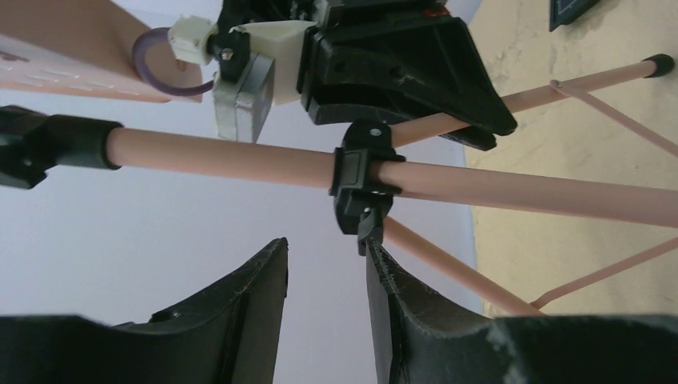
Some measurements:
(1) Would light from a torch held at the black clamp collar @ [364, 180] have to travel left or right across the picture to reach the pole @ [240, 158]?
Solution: Left.
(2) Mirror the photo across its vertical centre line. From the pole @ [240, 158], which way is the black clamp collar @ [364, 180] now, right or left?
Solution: Left.
